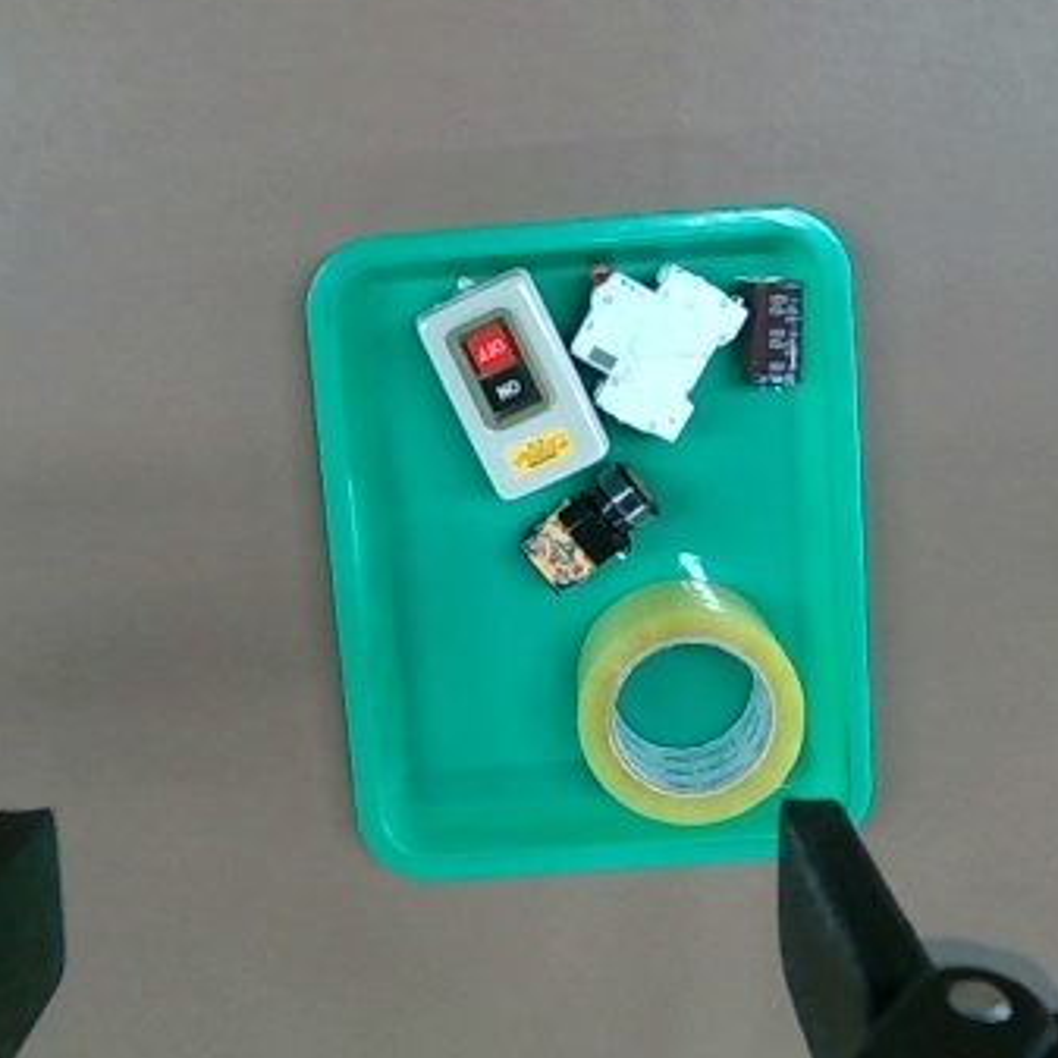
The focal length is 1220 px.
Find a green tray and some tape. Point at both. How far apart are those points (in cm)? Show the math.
Green tray: pixel (475, 786), depth ~ 64.9 cm
Tape: pixel (714, 780), depth ~ 60.5 cm
Offset across the image ~ 12.1 cm
Depth offset = 64.9 - 60.5 = 4.4 cm
Total distance = sqrt(offset across the image**2 + depth offset**2) = sqrt(12.1**2 + 4.4**2) = 12.9 cm
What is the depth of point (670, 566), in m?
0.628
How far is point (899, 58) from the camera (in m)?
0.589
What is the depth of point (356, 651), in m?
0.612
